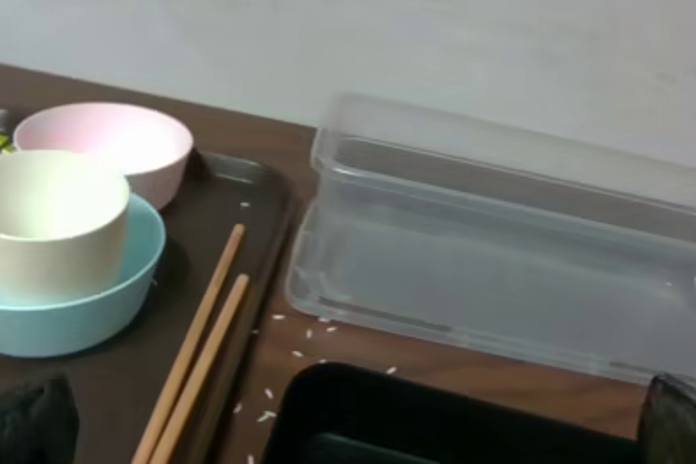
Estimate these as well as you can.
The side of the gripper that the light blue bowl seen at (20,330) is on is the left.
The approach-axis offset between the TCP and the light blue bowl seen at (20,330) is 15 centimeters.
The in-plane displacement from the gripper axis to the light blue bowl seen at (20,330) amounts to 16 centimeters left and 9 centimeters down.
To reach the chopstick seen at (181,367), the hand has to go left.
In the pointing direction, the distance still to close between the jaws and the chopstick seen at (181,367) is 17 centimeters.
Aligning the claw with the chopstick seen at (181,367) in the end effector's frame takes 9 centimeters left and 13 centimeters down.
